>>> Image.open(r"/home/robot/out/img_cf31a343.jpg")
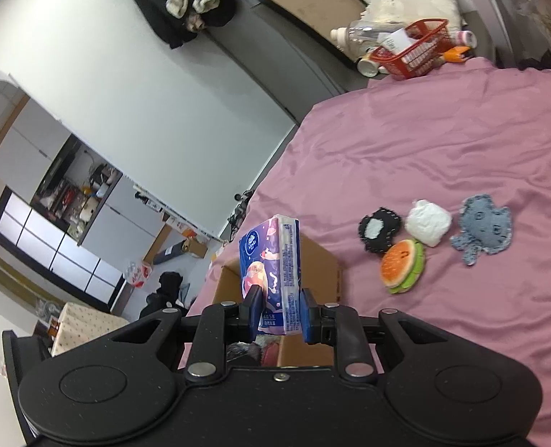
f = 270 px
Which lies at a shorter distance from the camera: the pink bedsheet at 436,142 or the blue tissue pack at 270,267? the blue tissue pack
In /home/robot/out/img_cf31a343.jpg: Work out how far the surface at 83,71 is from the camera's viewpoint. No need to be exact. 951 mm
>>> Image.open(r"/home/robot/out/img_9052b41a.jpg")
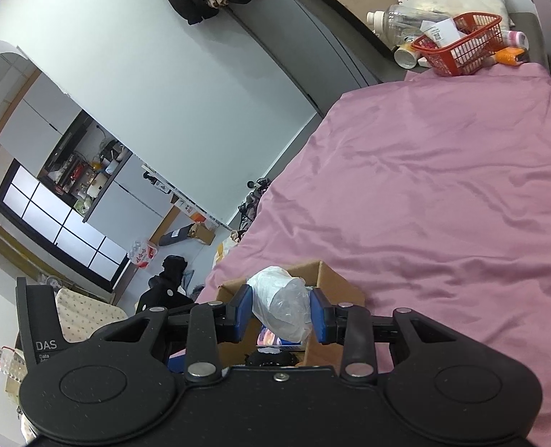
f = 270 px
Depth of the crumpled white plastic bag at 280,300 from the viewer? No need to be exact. 131 mm
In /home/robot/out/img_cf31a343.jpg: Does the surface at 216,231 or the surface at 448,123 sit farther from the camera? the surface at 216,231
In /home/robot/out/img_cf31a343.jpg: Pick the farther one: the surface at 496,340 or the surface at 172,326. the surface at 496,340
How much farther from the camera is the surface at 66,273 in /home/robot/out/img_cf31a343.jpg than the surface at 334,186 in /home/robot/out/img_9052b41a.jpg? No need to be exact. 1909 mm
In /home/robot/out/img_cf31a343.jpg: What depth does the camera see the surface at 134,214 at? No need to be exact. 2291 mm
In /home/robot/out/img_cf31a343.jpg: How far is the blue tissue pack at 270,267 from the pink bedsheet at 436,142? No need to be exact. 331 mm
